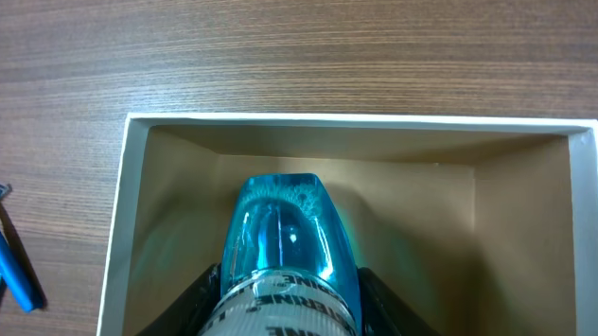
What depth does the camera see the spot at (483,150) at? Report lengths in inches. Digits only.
6.1
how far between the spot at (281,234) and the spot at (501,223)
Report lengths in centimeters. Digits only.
14.5
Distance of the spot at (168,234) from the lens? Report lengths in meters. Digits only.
0.168
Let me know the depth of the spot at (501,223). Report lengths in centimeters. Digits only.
16.8
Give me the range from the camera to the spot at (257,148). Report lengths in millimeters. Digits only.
197
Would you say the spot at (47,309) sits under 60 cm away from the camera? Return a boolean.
true
